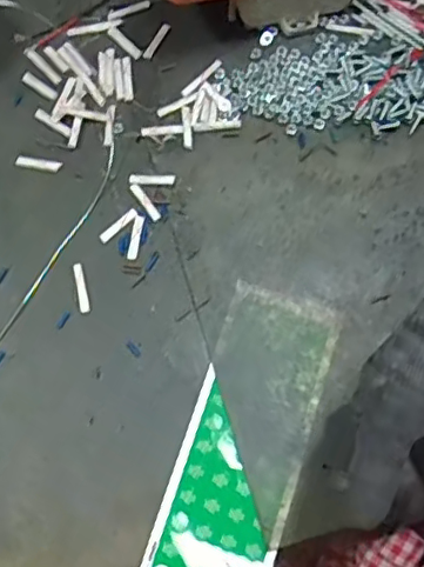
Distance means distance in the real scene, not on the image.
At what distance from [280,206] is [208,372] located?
108 mm

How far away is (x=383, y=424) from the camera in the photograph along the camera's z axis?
252mm

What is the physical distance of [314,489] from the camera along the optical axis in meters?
0.338

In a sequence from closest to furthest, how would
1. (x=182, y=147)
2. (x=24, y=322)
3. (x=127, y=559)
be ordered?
1. (x=127, y=559)
2. (x=24, y=322)
3. (x=182, y=147)

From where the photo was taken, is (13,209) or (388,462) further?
(13,209)

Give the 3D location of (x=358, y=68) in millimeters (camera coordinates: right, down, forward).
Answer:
(94, -138, 424)

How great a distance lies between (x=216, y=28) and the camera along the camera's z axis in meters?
0.436

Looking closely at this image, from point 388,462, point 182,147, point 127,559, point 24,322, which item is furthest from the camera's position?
point 182,147

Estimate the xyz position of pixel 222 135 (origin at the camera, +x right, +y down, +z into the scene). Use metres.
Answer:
(0.006, -0.092, 0.410)

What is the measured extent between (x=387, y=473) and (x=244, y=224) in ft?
0.581

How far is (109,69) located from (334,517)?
29.9 cm

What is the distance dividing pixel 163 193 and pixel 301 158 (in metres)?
0.087

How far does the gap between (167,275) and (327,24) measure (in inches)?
7.90

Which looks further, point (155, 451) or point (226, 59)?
point (226, 59)

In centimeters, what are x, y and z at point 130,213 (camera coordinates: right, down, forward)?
(-4.8, -4.2, 38.9)

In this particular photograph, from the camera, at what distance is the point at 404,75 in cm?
42.1

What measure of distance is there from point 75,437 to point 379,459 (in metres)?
0.165

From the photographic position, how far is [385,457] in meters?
0.253

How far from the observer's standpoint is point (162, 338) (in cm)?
36.8

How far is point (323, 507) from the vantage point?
335mm

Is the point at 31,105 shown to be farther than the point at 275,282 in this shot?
Yes

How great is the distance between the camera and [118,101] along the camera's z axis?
0.418 meters

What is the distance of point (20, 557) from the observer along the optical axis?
326mm
